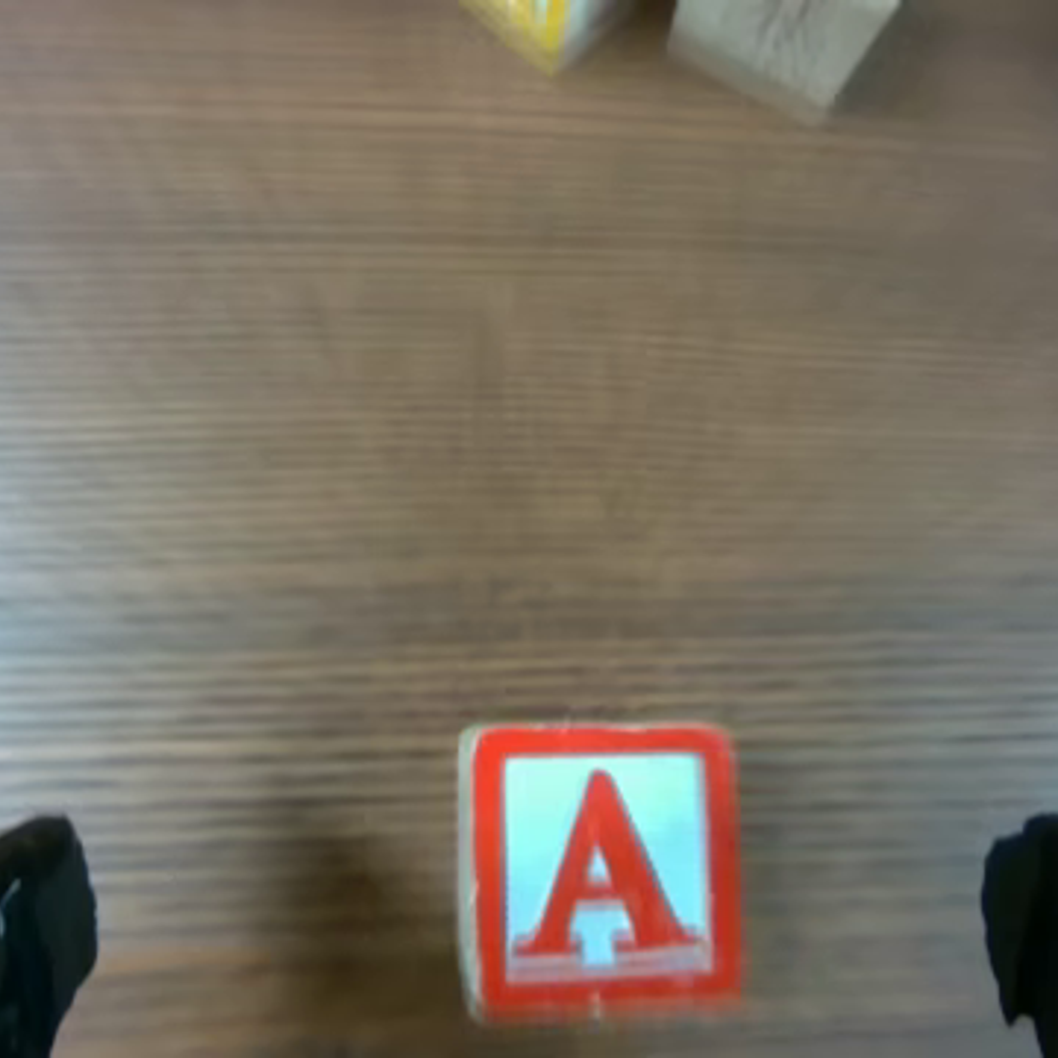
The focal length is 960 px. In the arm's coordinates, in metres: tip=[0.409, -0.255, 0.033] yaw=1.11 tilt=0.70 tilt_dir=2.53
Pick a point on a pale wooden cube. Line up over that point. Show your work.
Pale wooden cube: pixel (783, 48)
Spot straight below the gripper: (539, 860)
Error right in the picture ≈ 0.040 m
Error up in the picture ≈ 0.122 m
Picture right, in the arm's axes = (cos(yaw), sin(yaw)) = (cos(1.11), sin(1.11)) = (0.445, 0.896)
Picture up, in the arm's axes = (-sin(yaw), cos(yaw)) = (-0.896, 0.445)
Move = error right * picture right + error up * picture up = 0.040 * (0.445, 0.896) + 0.122 * (-0.896, 0.445) = (-0.092, 0.090) m
New position = tip + move = (0.409, -0.255) + (-0.092, 0.090) = (0.317, -0.165) m
Length of the move = sqrt((-0.092)^2 + 0.090^2) = 0.129 m
Lined up already (within 0.02 m)? 0.129 >= 0.02, so no
